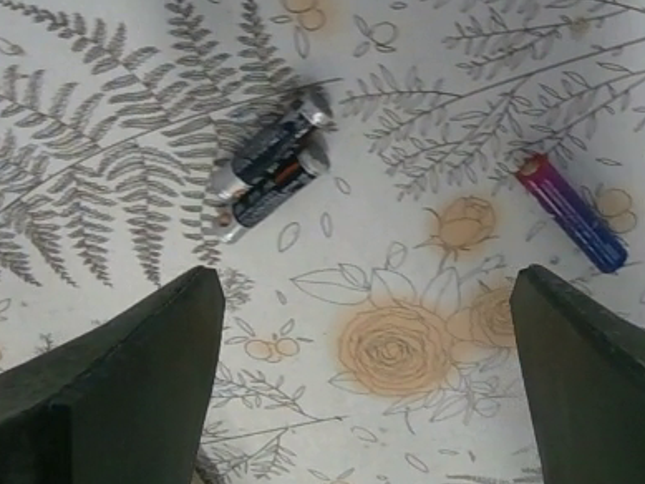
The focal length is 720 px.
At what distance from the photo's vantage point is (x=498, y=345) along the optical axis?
0.245 m

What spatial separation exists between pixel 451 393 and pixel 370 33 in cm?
13.5

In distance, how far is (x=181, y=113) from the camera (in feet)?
0.693

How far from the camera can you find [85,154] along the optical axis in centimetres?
22.3

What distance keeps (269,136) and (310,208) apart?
0.101ft

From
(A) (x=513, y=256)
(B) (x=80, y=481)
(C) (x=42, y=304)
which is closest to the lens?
(B) (x=80, y=481)

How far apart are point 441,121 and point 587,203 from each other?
2.04 inches

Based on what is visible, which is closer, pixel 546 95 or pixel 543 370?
pixel 543 370

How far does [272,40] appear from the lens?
0.196 m

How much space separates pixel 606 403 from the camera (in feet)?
0.293

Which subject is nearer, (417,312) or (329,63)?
(329,63)

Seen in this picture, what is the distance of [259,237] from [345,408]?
78 mm

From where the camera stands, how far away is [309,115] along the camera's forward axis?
0.197 m

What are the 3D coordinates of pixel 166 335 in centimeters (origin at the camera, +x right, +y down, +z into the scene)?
(-2.4, 1.4, 11.3)

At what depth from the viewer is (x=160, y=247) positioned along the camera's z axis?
0.786 feet

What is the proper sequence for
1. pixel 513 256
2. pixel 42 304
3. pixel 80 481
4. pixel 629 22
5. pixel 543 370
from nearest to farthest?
pixel 80 481, pixel 543 370, pixel 629 22, pixel 513 256, pixel 42 304

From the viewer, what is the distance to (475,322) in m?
0.241

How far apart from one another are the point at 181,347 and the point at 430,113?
0.363ft

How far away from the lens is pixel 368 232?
226mm

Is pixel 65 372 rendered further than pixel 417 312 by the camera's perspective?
No

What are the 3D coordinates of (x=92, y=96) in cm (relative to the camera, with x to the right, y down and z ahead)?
(-6.7, -4.3, 21.2)

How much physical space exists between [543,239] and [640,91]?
54 millimetres

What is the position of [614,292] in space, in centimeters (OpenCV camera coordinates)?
(9.4, 1.6, 22.7)
